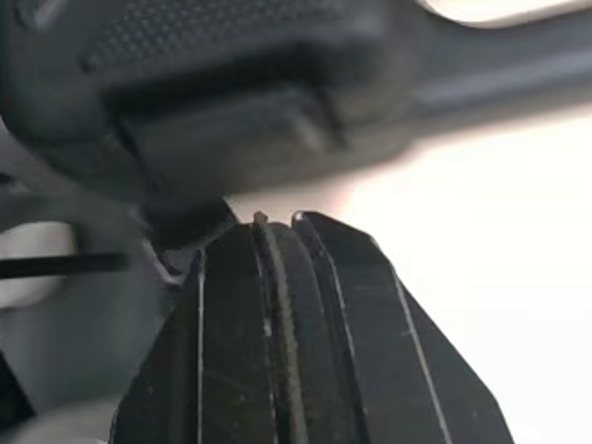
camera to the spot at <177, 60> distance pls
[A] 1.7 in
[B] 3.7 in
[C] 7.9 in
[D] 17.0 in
B
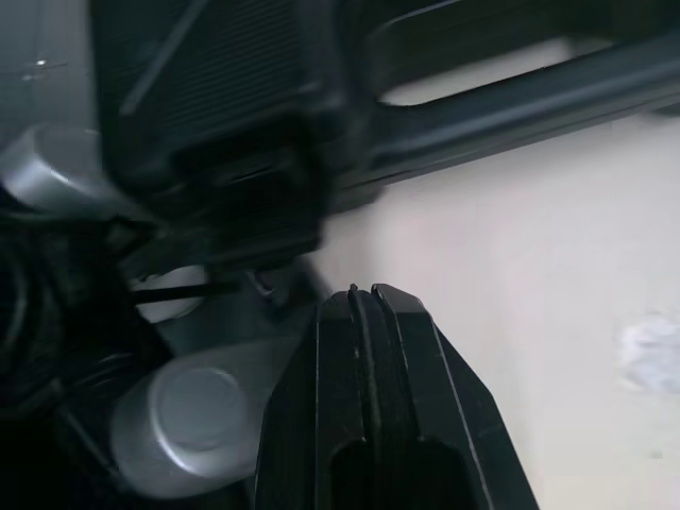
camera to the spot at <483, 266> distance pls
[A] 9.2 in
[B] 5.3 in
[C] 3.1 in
B
